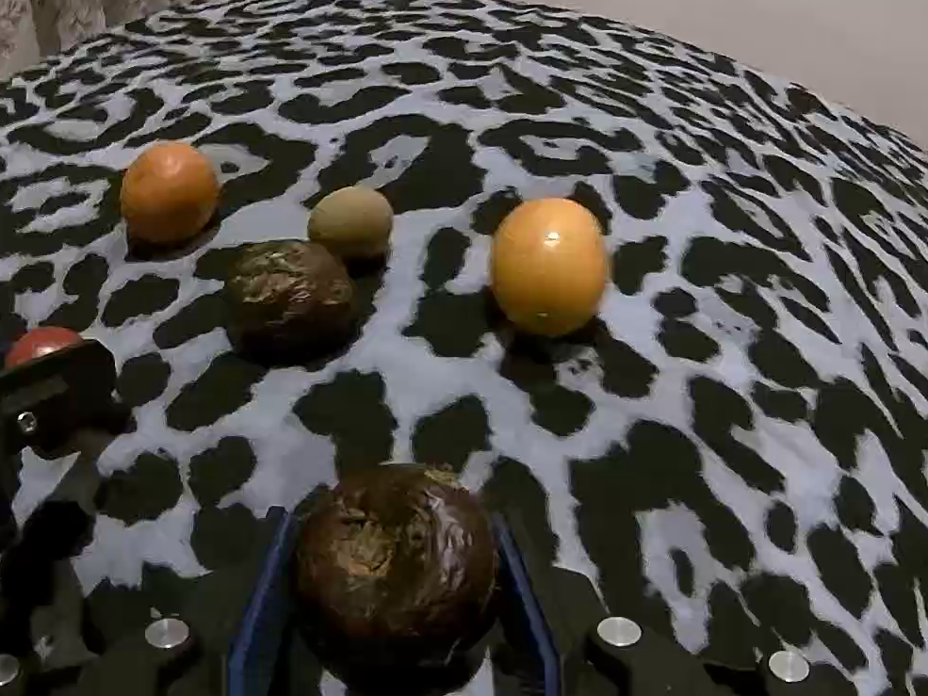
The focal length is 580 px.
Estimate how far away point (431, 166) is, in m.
0.229
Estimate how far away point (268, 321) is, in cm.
16.1
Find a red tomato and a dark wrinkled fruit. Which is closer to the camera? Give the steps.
Red tomato: pixel (40, 342), depth ≈ 13.8 cm
Dark wrinkled fruit: pixel (396, 567), depth ≈ 9.8 cm
Compare the depths: 9.8 < 13.8
Answer: dark wrinkled fruit
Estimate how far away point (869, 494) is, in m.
0.132
